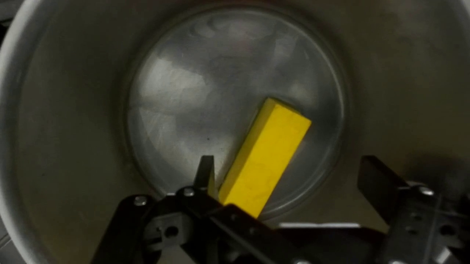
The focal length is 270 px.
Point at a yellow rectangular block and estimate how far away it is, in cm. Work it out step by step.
Location: (266, 157)
Edges: (241, 147), (284, 171)
Apparent span = sqrt((284 - 241)^2 + (171 - 147)^2) = 49 px
Actual span ≈ 3.4 cm
Distance from the camera = focal length * actual span / apparent span = 270 * 3.4 / 49 = 18.7 cm
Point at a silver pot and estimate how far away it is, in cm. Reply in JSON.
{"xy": [13, 91], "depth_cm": 8.7}
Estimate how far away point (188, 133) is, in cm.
19.0
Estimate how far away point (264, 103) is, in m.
0.188
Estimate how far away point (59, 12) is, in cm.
8.6
